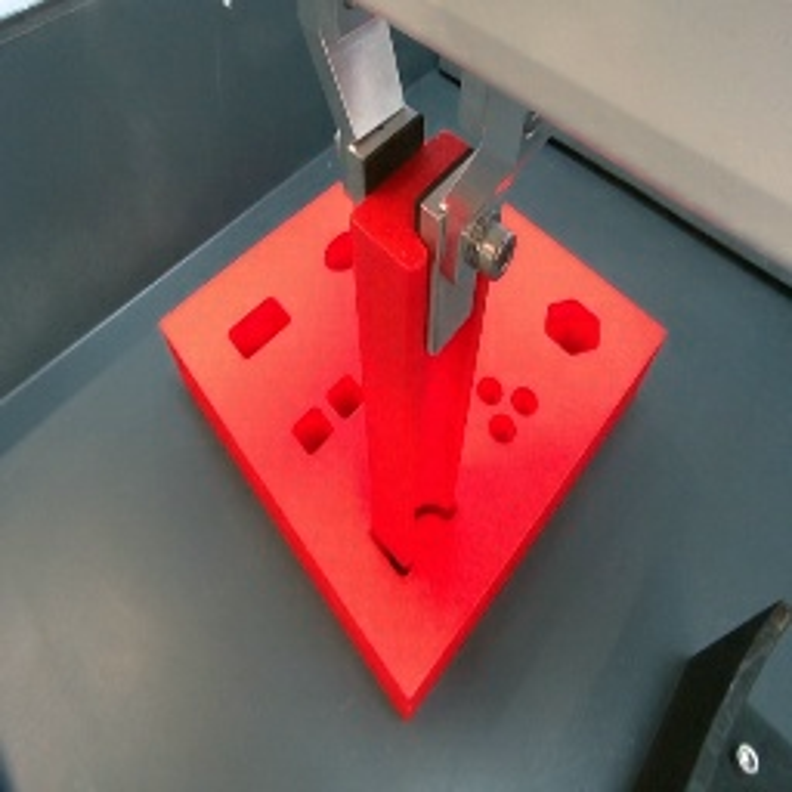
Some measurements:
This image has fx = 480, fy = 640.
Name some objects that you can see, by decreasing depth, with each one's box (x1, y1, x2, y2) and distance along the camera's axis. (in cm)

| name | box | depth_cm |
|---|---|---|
| red board with holes | [161, 186, 665, 715] | 29.3 |
| black bracket | [634, 603, 792, 792] | 19.3 |

